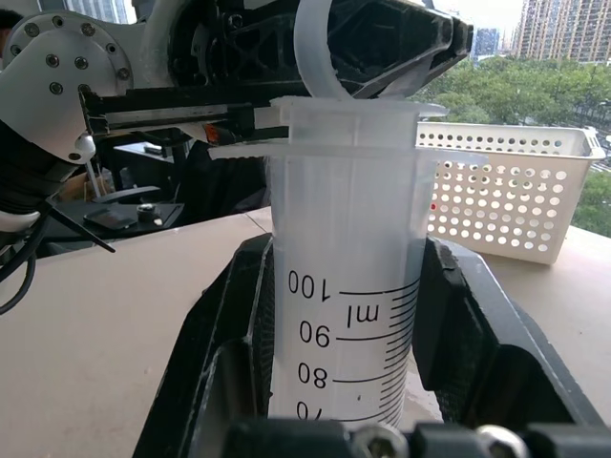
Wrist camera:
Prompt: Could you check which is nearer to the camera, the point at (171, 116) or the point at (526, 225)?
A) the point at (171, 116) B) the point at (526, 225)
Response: A

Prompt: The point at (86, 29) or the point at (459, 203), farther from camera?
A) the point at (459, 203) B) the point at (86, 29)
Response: A

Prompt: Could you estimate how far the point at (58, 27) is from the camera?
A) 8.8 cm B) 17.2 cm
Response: B

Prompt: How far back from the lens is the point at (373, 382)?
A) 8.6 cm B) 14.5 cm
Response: A

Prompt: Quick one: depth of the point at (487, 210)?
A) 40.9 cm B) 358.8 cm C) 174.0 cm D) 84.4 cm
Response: A

